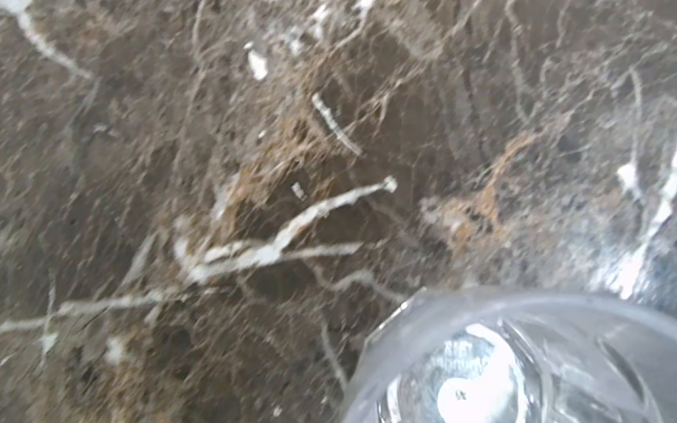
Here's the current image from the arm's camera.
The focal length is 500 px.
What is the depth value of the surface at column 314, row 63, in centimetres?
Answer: About 18.8 centimetres from the camera.
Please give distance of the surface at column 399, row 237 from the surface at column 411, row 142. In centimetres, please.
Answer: Somewhere around 3.3 centimetres.
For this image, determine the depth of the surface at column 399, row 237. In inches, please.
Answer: That's 7.1 inches.
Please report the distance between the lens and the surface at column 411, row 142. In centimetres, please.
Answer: Maybe 18.2 centimetres.
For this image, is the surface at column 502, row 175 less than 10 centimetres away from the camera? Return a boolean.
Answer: false
